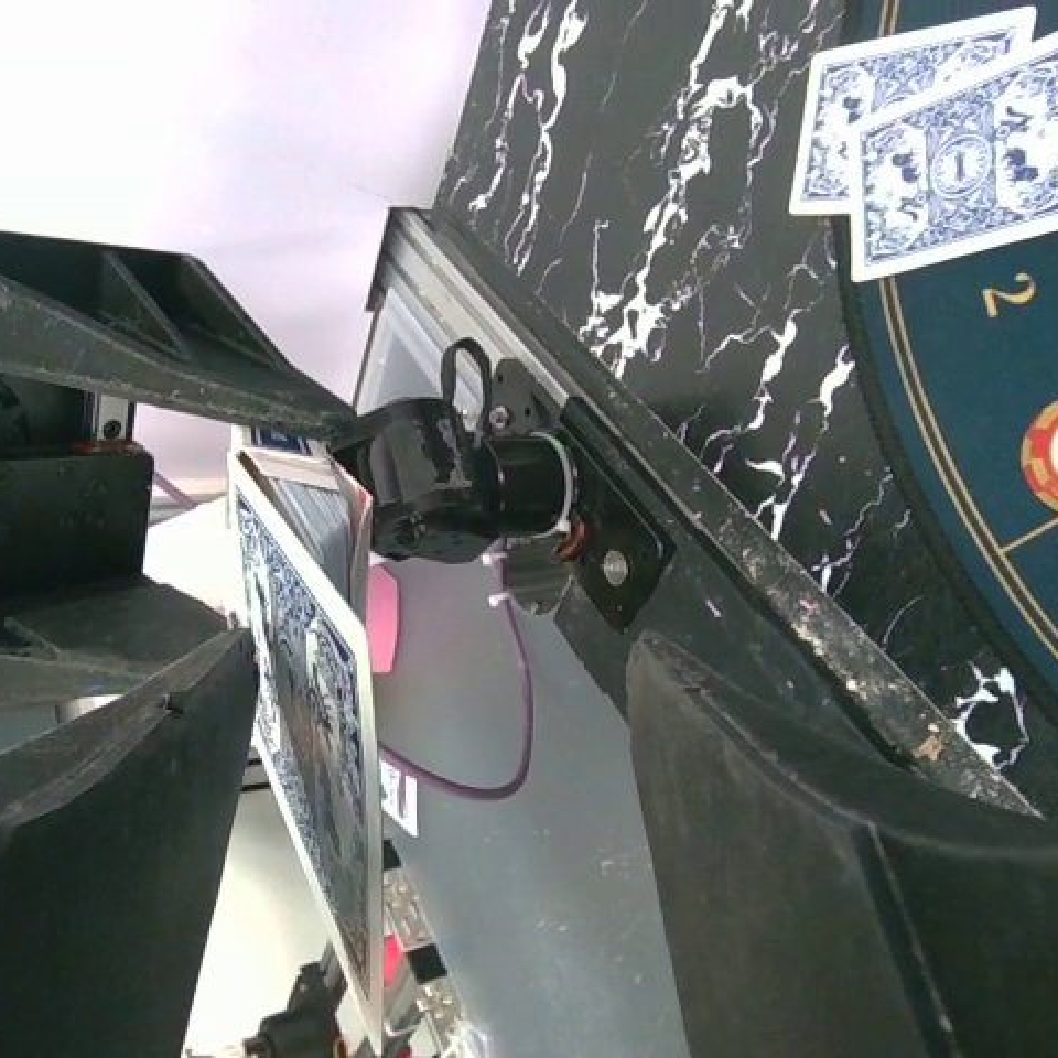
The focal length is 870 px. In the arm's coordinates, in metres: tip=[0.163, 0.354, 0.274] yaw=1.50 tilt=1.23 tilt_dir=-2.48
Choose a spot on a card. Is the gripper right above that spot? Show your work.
Card: at (986, 164)
Where the gripper would land: (437, 652)
Gap right in the picture ≈ -0.056 m (measured in the arm's xy plane; from this camera angle, the point appears right of the landing spot)
Gap up in the picture ≈ 0.138 m
Picture right, in the arm's axes = (cos(yaw), sin(yaw)) = (cos(1.50), sin(1.50)) = (0.071, 0.997)
Picture up, in the arm's axes = (-sin(yaw), cos(yaw)) = (-0.997, 0.071)
Move = gap right × picture right + gap up × picture up = -0.056 × (0.071, 0.997) + 0.138 × (-0.997, 0.071) = (-0.142, -0.046) m
New position = tip + move = (0.163, 0.354) + (-0.142, -0.046) = (0.021, 0.308) m
Length of the move = √((-0.142)² + (-0.046)²) = 0.149 m
Lined up (within 0.02 m)? 0.149 ≥ 0.02, so no
